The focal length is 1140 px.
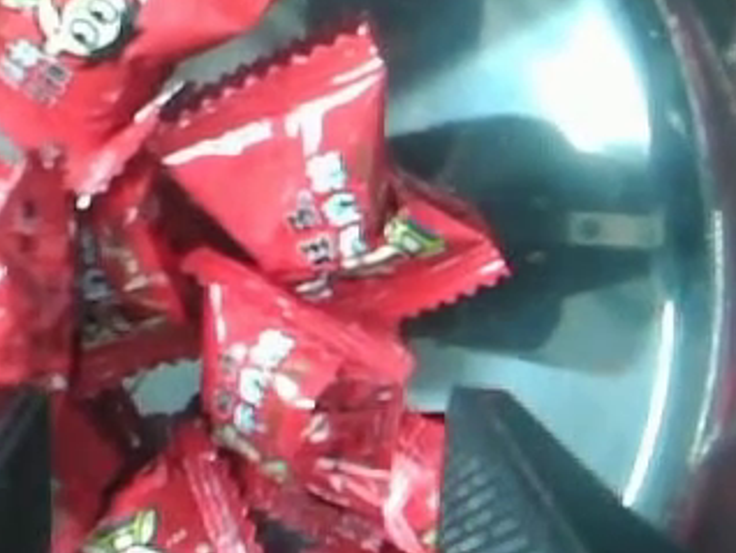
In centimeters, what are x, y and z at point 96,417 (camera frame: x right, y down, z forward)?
(-3.8, 2.0, 15.8)

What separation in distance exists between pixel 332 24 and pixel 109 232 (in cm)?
3.9

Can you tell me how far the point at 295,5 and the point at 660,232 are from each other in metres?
0.06

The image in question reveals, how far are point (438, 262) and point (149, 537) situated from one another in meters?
0.05

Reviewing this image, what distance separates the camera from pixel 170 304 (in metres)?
0.15

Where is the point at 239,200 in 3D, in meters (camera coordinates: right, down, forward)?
(-0.016, -0.010, 0.143)

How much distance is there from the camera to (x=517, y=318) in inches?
6.32

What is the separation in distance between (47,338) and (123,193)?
0.02 meters

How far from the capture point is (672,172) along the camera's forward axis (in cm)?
15.4

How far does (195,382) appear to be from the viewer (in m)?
0.16

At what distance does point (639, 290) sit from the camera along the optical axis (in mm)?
159

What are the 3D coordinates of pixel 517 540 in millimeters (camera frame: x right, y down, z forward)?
(12, 21, 97)

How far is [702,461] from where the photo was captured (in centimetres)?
16.1

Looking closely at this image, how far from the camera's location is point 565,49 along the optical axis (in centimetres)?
15.0

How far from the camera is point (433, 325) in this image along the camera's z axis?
16.1 centimetres

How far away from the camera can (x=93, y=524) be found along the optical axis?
15.4cm

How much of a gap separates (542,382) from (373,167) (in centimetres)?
4.3

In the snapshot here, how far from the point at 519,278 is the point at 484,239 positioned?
0.041 feet
